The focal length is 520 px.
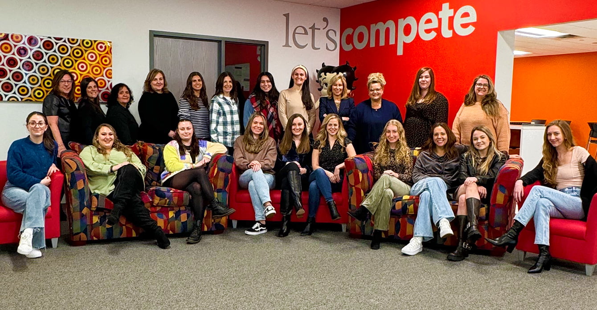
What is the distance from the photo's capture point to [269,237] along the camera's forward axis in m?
4.77

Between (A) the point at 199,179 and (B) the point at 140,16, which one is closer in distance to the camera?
(A) the point at 199,179

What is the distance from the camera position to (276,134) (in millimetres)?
5805

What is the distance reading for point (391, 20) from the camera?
6836mm

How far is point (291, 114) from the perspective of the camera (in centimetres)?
562

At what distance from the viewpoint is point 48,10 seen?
18.7 ft

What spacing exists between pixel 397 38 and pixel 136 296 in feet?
16.0

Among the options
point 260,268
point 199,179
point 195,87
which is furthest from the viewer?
point 195,87

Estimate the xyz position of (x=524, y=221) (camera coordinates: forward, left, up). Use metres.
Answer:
(3.91, -1.69, -0.50)

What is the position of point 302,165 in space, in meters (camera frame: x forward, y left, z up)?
(5.18, -0.04, -0.10)

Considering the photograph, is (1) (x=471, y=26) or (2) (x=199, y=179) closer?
(2) (x=199, y=179)

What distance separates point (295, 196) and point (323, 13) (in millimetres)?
3673

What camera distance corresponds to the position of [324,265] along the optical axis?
153 inches

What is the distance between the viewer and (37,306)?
9.87 ft

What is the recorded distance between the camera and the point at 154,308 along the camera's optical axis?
300 centimetres

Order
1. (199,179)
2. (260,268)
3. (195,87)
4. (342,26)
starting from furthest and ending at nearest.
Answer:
(342,26)
(195,87)
(199,179)
(260,268)

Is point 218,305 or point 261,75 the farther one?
point 261,75

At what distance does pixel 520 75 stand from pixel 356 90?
7.43 metres

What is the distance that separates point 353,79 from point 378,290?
424cm

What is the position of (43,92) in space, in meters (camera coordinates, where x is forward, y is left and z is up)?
(5.70, 2.78, 0.68)

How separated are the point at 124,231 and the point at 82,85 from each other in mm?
1810

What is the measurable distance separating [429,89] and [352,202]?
56.0 inches

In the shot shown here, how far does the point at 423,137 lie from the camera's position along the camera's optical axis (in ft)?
16.9
